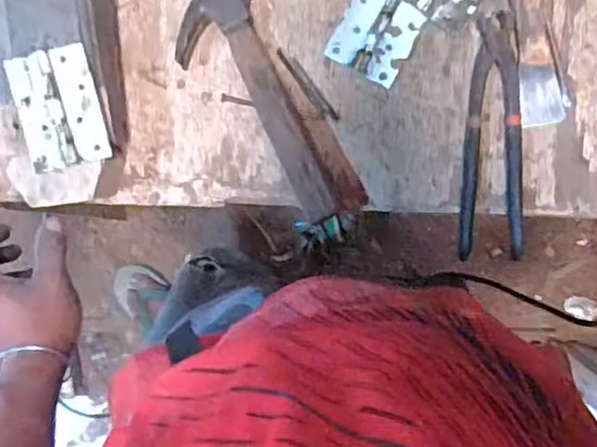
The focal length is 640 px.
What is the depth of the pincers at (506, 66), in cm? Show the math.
Opposite edges: (509, 28), (509, 255)
True size ≈ 20.5 cm
Size in pixels = 255 - 28 = 227 px
Distance = focal length × true size / size in pixels = 640 × 20.5 / 227 = 57.8 cm
